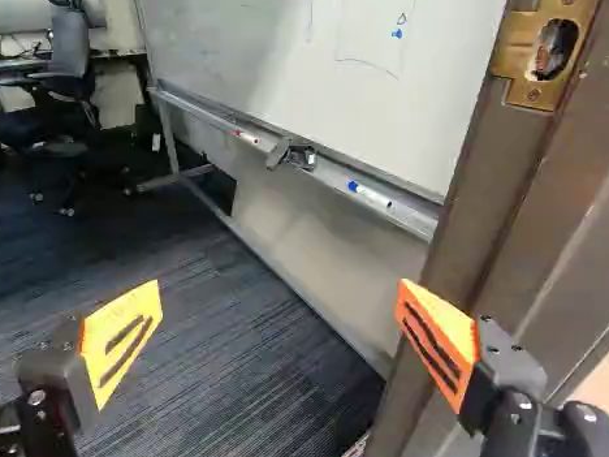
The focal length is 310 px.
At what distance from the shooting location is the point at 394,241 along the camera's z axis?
2.965ft

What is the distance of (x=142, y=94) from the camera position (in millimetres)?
2851

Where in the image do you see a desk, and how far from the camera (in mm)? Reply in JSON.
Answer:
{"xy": [3, 67], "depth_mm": 1815}

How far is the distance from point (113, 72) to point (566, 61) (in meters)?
3.372

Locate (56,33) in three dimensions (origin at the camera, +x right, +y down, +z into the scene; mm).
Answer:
(-1425, -1126, 1583)

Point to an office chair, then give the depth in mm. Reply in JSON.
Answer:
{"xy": [69, 55], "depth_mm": 1568}

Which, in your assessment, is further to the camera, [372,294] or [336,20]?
[372,294]

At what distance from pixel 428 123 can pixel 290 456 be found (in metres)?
0.902

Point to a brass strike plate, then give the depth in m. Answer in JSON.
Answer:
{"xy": [547, 46], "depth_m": 0.192}

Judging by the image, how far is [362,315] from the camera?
1.112 m

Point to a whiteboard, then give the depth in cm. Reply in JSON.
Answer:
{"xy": [301, 24], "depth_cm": 72.0}

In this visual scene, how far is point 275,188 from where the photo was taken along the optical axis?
1.325 m

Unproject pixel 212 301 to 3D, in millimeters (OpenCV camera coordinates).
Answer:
(-392, 308, 1281)

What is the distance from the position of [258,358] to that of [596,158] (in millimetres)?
1079

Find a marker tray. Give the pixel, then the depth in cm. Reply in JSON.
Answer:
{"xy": [224, 126], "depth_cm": 113.2}

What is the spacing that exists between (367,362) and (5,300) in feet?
4.951

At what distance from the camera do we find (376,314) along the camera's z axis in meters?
1.057

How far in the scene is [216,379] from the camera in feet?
3.326

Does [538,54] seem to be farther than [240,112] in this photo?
No

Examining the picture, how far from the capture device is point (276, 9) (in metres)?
0.764

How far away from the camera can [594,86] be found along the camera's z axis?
0.176 m

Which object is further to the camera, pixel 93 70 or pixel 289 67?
pixel 93 70
